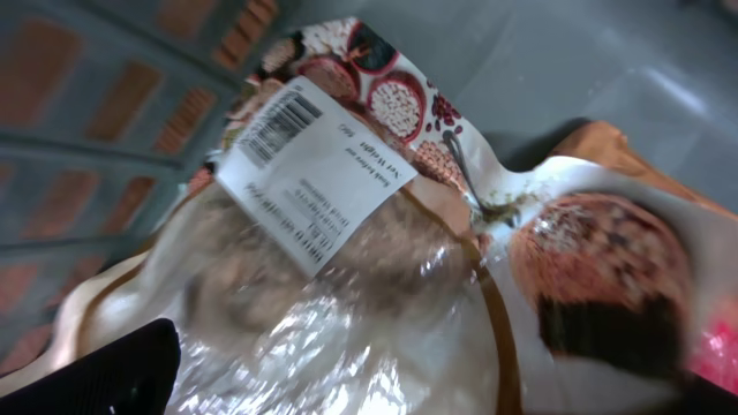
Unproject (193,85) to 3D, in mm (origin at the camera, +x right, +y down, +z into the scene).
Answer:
(-55, -38, 116)

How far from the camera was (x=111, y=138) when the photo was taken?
10.6 centimetres

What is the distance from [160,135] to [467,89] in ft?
0.344

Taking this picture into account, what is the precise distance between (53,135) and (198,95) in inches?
1.60

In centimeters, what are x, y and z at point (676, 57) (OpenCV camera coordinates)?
(9.9, -4.9, 12.0)

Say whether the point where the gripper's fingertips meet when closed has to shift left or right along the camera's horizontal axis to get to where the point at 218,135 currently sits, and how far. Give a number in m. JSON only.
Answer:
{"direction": "left", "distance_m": 0.056}

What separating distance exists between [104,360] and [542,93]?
0.143 metres

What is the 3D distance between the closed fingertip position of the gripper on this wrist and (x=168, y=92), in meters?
0.091

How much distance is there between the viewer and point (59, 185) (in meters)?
0.103

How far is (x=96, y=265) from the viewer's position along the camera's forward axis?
0.442ft

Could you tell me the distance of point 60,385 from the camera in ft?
0.201

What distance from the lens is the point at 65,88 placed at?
0.286ft

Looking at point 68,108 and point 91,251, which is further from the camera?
point 91,251

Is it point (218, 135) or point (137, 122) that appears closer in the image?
point (137, 122)

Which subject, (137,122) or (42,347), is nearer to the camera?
(137,122)

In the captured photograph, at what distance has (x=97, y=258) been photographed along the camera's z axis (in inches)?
5.22

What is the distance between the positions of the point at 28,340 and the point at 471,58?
0.188 m

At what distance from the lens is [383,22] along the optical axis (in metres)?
0.136

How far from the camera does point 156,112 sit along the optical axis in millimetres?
112

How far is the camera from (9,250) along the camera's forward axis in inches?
4.09

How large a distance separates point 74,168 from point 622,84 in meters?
0.172

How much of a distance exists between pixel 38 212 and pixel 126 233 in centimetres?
3.4

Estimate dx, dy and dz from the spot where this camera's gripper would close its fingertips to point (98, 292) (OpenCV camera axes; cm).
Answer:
(-9.7, -0.4, 3.8)

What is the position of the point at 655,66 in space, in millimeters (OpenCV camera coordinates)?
(94, -47, 122)
